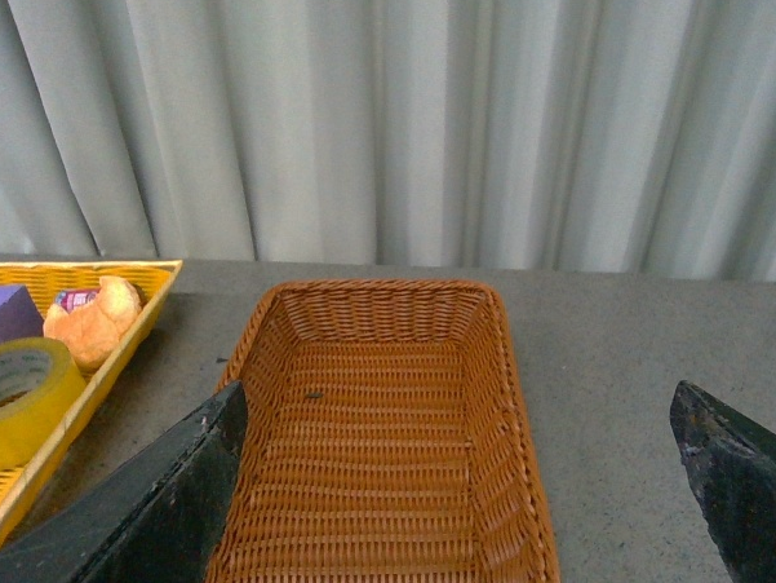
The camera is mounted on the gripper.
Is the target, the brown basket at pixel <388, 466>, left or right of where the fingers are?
Left

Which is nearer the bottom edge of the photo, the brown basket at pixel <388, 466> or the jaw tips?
The brown basket at pixel <388, 466>

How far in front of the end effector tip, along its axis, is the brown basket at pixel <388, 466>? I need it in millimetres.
About 205 millimetres

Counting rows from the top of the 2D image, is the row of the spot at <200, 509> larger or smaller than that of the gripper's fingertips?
Larger

